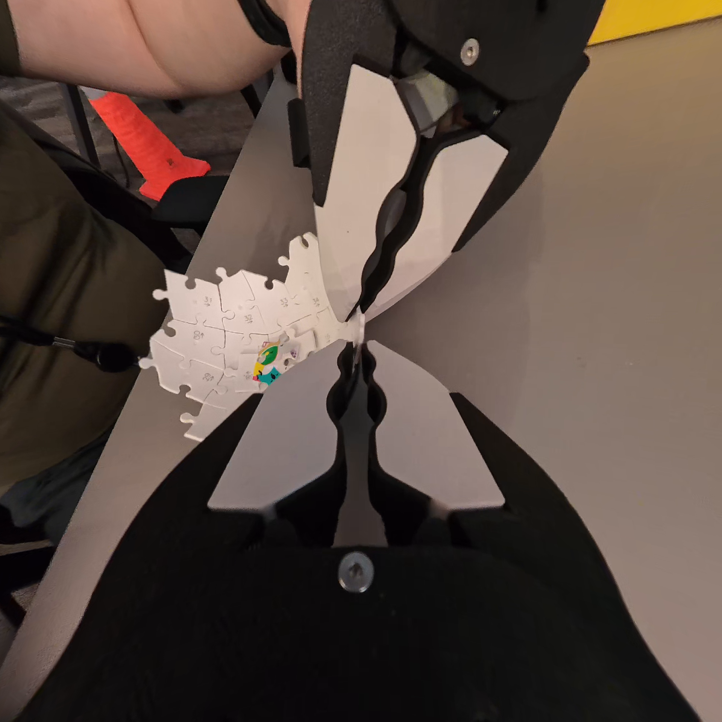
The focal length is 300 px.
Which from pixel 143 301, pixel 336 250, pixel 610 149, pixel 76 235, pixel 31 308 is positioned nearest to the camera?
pixel 336 250

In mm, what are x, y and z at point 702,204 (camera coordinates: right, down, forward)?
(186, -86, 166)

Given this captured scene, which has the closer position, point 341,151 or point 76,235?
point 341,151

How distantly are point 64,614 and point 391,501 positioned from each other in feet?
0.705

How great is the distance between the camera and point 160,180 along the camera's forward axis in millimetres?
1480

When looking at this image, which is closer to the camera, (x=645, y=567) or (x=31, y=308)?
(x=645, y=567)

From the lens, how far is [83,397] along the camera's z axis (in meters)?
0.304

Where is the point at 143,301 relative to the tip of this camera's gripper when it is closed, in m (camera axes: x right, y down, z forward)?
(-0.250, -0.062, 0.205)

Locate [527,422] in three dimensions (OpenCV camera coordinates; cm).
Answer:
(8.0, 3.0, 14.7)

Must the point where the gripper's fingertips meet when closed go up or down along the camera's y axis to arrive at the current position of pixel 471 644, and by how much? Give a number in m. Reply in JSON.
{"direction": "down", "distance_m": 0.047}

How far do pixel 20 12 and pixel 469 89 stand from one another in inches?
13.81

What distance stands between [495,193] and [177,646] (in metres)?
0.155

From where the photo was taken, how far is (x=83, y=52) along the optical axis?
246 millimetres

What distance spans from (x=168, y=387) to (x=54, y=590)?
131 mm

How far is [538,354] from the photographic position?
0.514 feet

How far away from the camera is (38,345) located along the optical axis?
262mm

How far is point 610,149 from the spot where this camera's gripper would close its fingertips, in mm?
209

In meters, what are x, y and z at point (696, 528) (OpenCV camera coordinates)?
(0.131, 0.066, 0.119)

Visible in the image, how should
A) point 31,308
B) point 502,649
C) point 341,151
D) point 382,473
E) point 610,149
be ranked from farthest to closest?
point 31,308
point 610,149
point 341,151
point 382,473
point 502,649

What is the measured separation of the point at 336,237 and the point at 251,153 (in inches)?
9.29

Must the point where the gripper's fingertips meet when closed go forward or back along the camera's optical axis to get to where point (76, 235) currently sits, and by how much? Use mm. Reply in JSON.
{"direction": "forward", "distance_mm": 155}

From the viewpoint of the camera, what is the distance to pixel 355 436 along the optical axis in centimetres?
16.3

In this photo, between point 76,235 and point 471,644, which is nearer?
point 471,644

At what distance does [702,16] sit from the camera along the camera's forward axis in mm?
208

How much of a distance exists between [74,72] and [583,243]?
420 millimetres

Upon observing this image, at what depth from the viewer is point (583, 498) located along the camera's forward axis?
13.1cm

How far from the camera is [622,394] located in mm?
141
